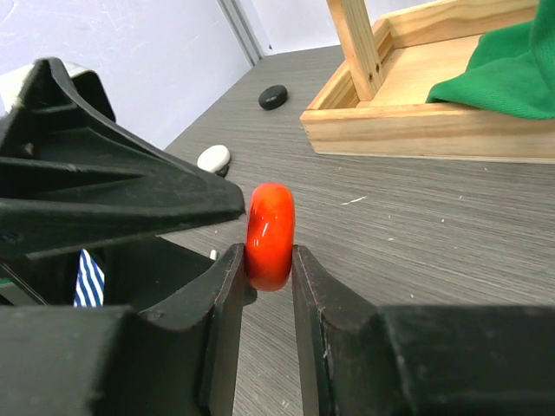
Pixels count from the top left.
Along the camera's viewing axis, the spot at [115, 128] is 13.3 centimetres out.
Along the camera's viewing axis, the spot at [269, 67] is 67.6 centimetres out.
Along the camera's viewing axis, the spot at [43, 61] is 15.0 centimetres out.
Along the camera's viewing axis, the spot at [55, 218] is 9.9 centimetres out.
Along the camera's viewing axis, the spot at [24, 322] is 3.3 centimetres out.
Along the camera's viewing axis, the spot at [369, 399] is 4.3 centimetres out.
